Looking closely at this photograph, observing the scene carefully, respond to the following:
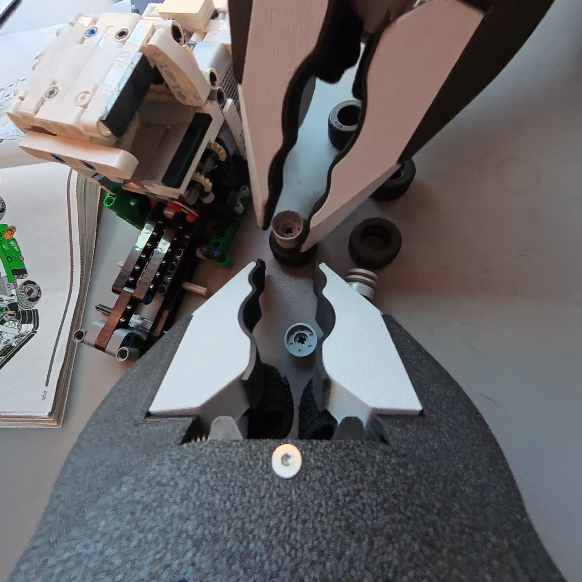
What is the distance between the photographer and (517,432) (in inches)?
4.77

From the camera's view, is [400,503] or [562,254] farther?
[562,254]

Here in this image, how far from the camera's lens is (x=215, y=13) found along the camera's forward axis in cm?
13.2

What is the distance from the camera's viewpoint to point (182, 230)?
15.7 cm

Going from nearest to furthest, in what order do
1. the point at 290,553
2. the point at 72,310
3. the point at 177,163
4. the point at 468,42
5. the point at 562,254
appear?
1. the point at 290,553
2. the point at 468,42
3. the point at 177,163
4. the point at 562,254
5. the point at 72,310

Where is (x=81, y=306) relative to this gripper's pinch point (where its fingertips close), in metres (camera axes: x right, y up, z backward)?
(-0.145, -0.025, -0.016)

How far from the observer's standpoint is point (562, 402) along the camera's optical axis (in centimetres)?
12.2

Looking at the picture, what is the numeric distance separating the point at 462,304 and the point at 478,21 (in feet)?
0.388

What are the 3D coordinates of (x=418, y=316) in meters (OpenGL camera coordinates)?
(0.073, -0.015, -0.141)

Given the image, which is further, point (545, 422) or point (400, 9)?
point (545, 422)

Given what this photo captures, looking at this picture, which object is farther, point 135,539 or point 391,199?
point 391,199

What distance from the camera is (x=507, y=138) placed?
0.161m

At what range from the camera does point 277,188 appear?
0.123 metres

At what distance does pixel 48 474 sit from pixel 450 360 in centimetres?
24.2

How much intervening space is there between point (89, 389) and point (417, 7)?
235 millimetres

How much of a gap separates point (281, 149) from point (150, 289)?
0.107m

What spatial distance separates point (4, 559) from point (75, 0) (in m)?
0.488

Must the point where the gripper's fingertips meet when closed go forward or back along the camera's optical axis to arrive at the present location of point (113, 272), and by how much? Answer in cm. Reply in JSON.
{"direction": "forward", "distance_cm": 2.2}

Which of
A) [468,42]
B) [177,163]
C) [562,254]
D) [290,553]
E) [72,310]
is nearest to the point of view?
[290,553]

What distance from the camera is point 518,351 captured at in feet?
0.426

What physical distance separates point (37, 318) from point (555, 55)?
1.323ft

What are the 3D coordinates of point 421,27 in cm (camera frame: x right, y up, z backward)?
(3.8, 7.8, -7.2)

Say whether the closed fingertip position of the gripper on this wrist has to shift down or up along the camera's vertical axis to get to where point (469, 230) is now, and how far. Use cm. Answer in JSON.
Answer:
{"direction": "up", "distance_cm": 2.3}

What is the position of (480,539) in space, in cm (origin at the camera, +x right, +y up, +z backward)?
(3.1, -4.1, -4.0)

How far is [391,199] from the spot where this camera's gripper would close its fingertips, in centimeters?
8.0

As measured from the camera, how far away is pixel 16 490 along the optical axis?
14.5cm

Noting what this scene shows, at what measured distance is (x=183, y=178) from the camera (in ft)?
0.368
